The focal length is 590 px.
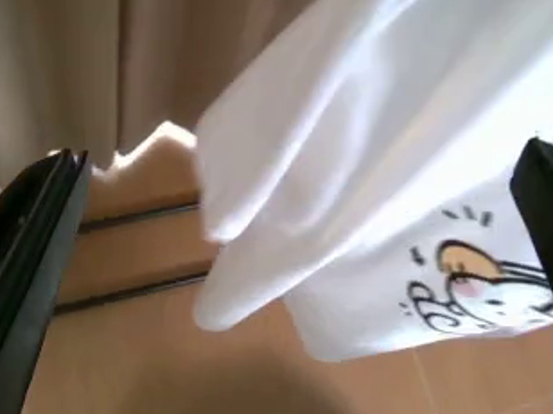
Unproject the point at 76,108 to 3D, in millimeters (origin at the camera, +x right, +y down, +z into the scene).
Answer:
(-373, -184, 1065)

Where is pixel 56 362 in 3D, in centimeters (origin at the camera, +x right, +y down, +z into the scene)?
(-44.1, 31.2, 115.6)

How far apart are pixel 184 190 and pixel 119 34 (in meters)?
0.507

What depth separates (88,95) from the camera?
1030 mm

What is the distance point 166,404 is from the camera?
117.9 cm

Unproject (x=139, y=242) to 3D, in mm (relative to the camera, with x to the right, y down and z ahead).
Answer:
(-304, 78, 1276)

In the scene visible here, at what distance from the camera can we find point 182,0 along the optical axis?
887 mm

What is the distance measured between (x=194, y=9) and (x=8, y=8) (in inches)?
11.08

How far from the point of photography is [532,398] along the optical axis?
136.5 centimetres

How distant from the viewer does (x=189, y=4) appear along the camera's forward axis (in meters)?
0.906

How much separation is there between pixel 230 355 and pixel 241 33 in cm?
66.5

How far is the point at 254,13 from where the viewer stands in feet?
3.133

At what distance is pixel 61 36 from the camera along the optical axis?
2.871 ft

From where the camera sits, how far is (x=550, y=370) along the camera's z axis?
140.1 cm

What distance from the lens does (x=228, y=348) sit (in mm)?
1248
